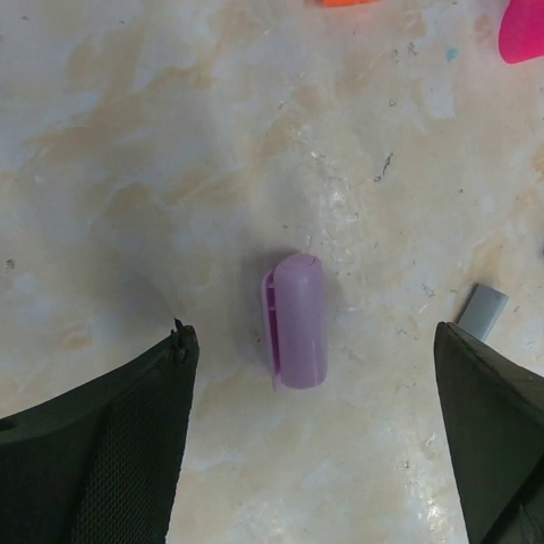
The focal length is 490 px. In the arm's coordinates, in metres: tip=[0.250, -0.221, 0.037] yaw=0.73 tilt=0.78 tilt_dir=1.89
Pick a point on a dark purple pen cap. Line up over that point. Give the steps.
Dark purple pen cap: at (292, 283)
Where the gripper would land: (314, 331)
Offset right in the image ≈ -0.007 m
Offset up in the image ≈ 0.015 m
Image right, in the arm's axes = (cos(yaw), sin(yaw)) = (cos(0.73), sin(0.73)) = (0.745, 0.667)
Image up, in the arm's axes = (-sin(yaw), cos(yaw)) = (-0.667, 0.745)
Move = offset right * image right + offset up * image up = -0.007 * (0.745, 0.667) + 0.015 * (-0.667, 0.745) = (-0.015, 0.007) m
Target = tip + move = (0.250, -0.221) + (-0.015, 0.007) = (0.235, -0.214) m
Distance to move = sqrt((-0.015)^2 + 0.007^2) = 0.017 m
Already lined up (within 0.02 m)? 0.017 < 0.02, so yes
